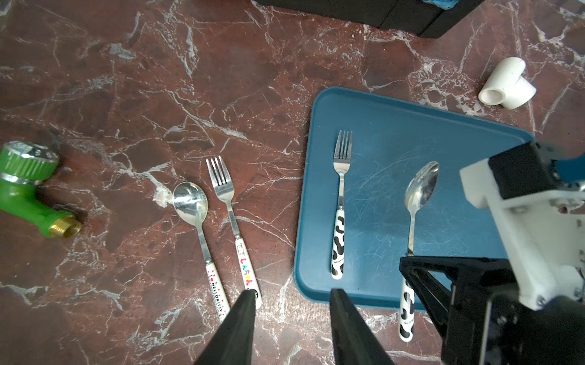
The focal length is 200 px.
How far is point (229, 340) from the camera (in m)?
0.064
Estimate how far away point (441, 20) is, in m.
0.294
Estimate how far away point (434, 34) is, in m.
0.323
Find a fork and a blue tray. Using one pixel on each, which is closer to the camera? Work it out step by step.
Fork: at (220, 176), depth ≈ 26.0 cm
Blue tray: at (405, 134), depth ≈ 30.3 cm
Depths: 26.0 < 30.3
Answer: fork
